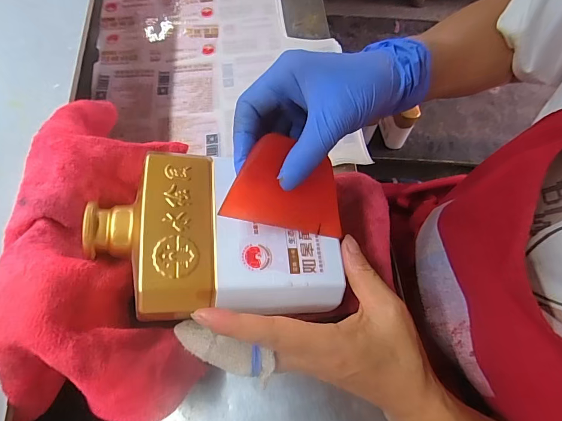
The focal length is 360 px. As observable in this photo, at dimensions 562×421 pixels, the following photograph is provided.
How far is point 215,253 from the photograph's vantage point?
22.6 centimetres

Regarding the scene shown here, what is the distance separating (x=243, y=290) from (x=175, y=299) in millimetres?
41

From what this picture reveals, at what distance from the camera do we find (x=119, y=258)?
0.773 ft

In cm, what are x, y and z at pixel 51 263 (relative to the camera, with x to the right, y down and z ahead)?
(-12.9, 3.0, 20.1)

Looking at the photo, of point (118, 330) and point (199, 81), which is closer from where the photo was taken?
point (118, 330)

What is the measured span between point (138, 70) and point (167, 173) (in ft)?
0.923

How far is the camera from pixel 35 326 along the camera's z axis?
0.184 metres

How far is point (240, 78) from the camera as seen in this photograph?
444mm

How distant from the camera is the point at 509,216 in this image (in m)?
0.246

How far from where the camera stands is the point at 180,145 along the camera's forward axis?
0.997ft

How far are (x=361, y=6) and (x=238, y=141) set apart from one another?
4.606ft

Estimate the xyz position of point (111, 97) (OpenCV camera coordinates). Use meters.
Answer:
(-0.203, -0.136, 0.431)

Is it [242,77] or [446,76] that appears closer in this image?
[446,76]

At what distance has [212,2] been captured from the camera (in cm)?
50.1

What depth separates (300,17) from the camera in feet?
1.604

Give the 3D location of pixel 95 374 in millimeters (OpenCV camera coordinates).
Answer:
(-106, 94, 206)

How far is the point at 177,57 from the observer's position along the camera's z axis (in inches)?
18.09

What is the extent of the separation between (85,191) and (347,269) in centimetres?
18.1

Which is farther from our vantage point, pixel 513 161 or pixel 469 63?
pixel 469 63

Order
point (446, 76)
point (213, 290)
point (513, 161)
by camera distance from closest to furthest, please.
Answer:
point (213, 290) < point (513, 161) < point (446, 76)

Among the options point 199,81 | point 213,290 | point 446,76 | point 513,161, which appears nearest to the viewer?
point 213,290

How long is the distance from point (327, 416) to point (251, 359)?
12.1 centimetres

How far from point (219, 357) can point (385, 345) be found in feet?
0.332
